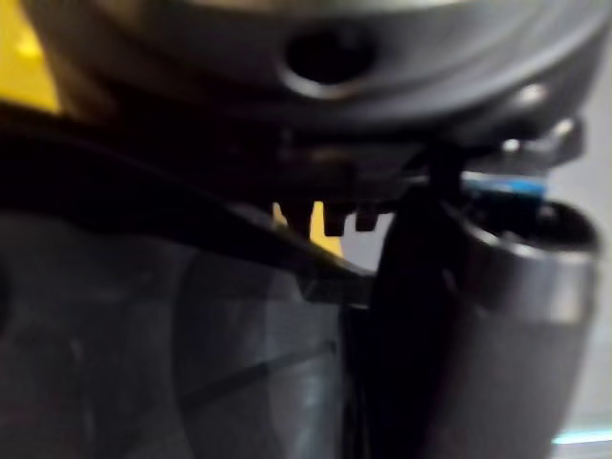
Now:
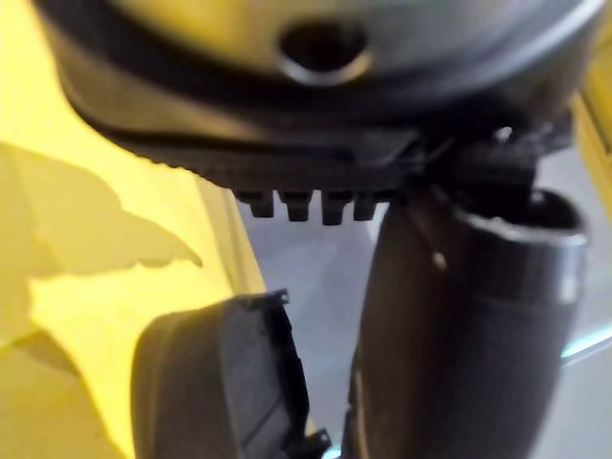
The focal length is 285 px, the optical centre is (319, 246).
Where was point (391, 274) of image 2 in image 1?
on the gripper
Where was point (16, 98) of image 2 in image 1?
out of view
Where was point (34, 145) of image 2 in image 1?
out of view
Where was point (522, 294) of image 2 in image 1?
on the gripper
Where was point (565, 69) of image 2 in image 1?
on the gripper
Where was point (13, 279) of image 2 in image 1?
out of view
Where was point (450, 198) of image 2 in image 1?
on the gripper
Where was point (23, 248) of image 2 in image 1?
out of view
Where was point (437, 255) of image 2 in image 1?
on the gripper
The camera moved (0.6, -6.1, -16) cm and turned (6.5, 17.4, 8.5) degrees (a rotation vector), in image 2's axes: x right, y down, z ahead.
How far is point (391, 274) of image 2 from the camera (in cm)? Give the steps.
In image 1: it moves with the camera, so can't triangulate
Depth by eye ≈ 6.2 cm
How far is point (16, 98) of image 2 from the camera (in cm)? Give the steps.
In image 1: out of view, so can't triangulate
Depth by eye ≈ 12.3 cm
